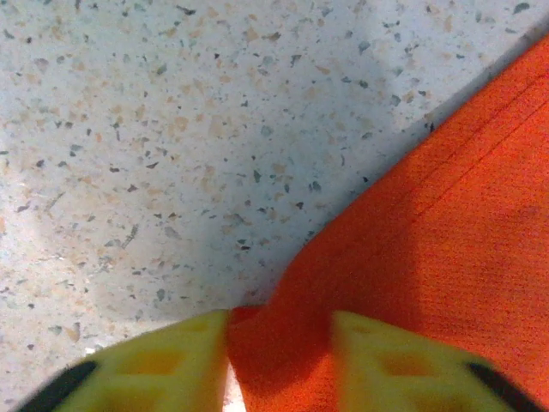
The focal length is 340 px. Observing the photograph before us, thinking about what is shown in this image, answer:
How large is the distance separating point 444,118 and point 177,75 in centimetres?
7.5

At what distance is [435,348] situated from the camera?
6.8 centimetres

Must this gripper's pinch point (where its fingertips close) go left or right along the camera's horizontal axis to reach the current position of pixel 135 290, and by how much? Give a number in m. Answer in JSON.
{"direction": "left", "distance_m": 0.042}

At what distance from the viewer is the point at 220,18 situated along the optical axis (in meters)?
0.09

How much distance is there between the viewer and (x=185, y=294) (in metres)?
0.10

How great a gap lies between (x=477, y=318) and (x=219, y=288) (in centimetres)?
7.4

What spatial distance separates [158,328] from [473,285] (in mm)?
92

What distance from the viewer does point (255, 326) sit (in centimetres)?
8.8

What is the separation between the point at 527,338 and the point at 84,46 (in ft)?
0.48

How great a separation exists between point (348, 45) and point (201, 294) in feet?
0.27

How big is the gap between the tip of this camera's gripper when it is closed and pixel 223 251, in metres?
0.03

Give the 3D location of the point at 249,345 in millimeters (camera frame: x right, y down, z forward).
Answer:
(-7, 37, 87)

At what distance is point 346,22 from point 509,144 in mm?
55

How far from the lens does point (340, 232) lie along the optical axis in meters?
0.09

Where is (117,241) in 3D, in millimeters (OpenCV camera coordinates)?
(-46, 10, 96)

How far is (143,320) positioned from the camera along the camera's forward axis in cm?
9.9

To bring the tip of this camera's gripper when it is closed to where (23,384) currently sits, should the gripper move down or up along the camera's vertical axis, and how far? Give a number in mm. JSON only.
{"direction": "down", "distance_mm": 20}

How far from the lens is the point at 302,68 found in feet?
0.30

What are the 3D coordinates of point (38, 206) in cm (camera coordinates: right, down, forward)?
(-6.8, 0.0, 9.5)

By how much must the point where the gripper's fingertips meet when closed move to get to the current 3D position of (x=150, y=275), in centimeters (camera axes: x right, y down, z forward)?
(-3.8, -1.4, 0.4)

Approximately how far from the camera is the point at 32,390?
0.10m

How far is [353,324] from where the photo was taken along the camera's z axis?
80 millimetres
